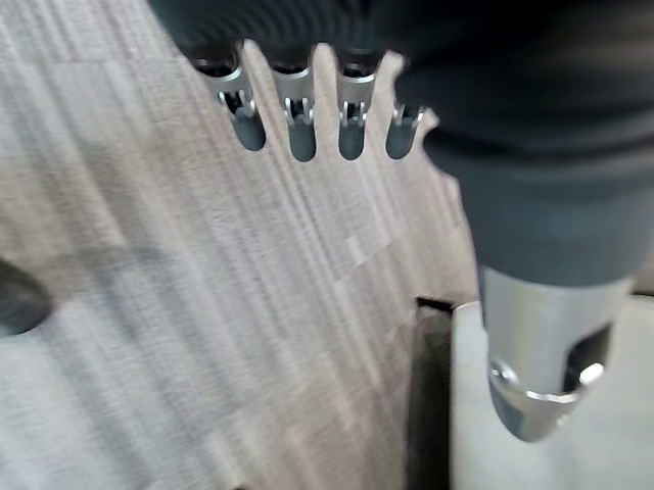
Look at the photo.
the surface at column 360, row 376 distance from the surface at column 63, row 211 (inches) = 22.9
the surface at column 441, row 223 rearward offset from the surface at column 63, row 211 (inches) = 24.6
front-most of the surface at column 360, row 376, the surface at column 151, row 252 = surface at column 151, row 252
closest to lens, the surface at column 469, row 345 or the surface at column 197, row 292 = surface at column 197, row 292
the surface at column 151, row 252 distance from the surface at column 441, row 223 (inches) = 32.6
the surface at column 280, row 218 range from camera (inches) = 23.2
